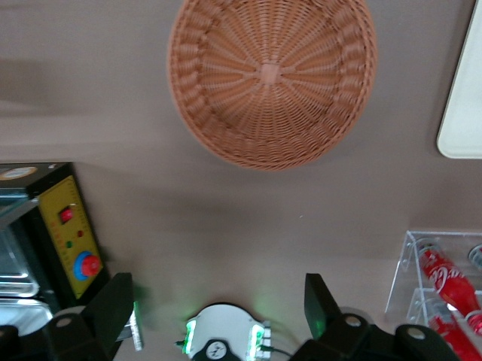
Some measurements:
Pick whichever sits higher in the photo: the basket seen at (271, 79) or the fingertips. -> the basket seen at (271, 79)
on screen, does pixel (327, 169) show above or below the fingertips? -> above
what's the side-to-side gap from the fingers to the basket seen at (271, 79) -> 5.9 cm right
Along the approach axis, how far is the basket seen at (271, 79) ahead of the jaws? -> 32.8 cm
